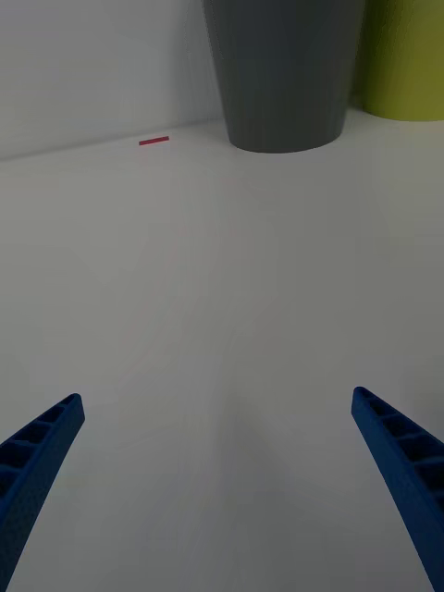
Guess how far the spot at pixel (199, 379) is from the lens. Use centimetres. Maybe 20.4 cm.
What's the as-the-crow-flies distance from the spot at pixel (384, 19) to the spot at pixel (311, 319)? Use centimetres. My estimate is 42.6 cm.
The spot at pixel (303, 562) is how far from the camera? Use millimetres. Somewhere near 130 mm.
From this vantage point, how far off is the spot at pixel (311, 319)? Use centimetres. 23.1 cm or so.
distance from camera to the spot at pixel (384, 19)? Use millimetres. Looks like 433 mm.
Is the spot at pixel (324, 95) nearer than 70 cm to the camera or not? Yes.
